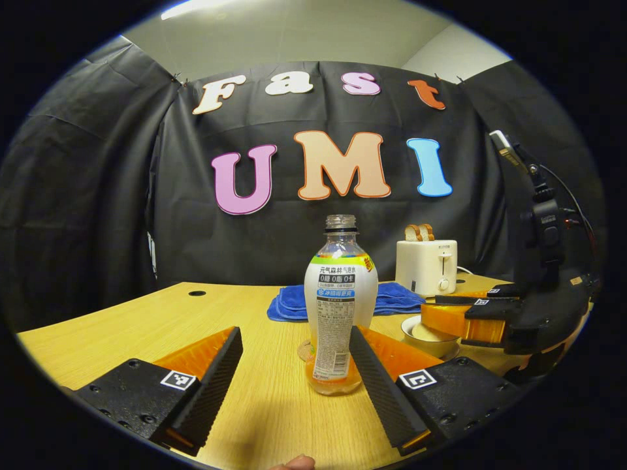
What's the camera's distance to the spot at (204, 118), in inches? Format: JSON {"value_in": 28.4}
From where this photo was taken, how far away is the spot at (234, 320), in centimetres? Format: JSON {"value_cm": 35.6}
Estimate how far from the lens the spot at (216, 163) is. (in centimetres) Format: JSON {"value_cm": 73.1}
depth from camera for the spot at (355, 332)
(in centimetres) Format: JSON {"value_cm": 12.6}
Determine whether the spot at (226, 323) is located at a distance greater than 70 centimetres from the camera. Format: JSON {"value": false}
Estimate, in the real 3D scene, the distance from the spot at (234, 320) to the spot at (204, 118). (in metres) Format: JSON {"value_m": 0.952}
